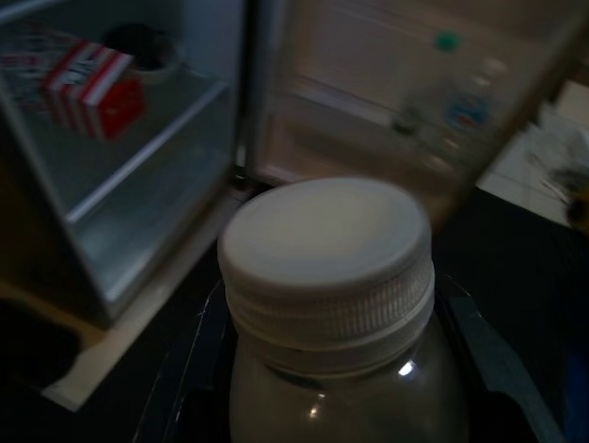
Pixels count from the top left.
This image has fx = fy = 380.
Operator: I need the actual distance from point (215,109) to the white screw cap at (327,249), not the on-screen one.
[A] 421 millimeters
[B] 825 millimeters
[C] 1155 millimeters
[D] 589 millimeters
Robot: D
Operator: I need the actual distance from point (102,384) to point (125,102), not the on-screen one.
[A] 917 millimeters
[B] 286 millimeters
[C] 421 millimeters
[D] 621 millimeters
Robot: C
Operator: I need the actual distance from point (291,8) to point (366,395), not the on-screen one.
[A] 512 millimeters
[B] 865 millimeters
[C] 2465 millimeters
[D] 1460 millimeters
Robot: A
Operator: I need the actual distance from point (269,245) to point (349,354), not the on-screen one.
[A] 34 millimeters
[B] 22 millimeters
Robot: B
